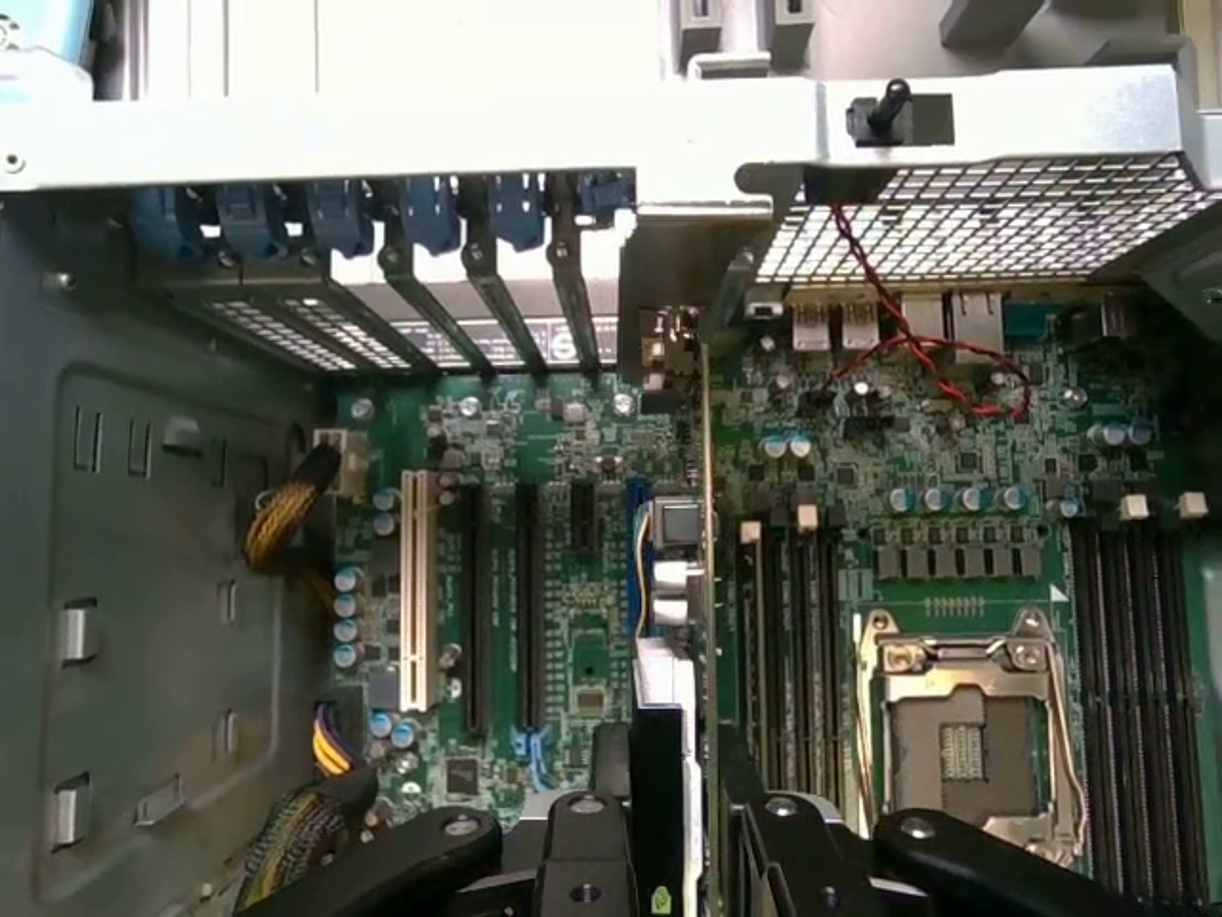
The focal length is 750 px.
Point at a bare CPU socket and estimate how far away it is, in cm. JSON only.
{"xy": [965, 734], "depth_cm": 27.1}
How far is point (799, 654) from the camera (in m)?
0.274
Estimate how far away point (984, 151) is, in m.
0.136
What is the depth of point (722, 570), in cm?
28.0
